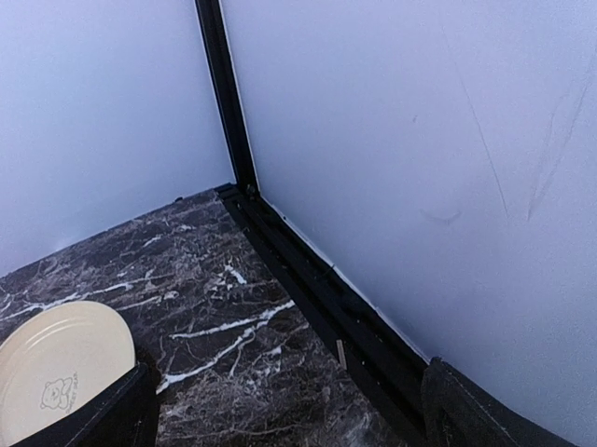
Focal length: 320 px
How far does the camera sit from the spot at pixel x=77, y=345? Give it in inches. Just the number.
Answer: 9.8
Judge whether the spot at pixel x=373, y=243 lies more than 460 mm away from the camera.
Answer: no
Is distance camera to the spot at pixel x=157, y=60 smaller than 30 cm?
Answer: no
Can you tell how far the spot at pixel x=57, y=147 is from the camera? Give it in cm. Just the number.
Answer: 39.5
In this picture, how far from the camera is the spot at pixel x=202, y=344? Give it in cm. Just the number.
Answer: 25.4
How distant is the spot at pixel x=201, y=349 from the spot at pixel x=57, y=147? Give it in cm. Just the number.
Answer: 39.1
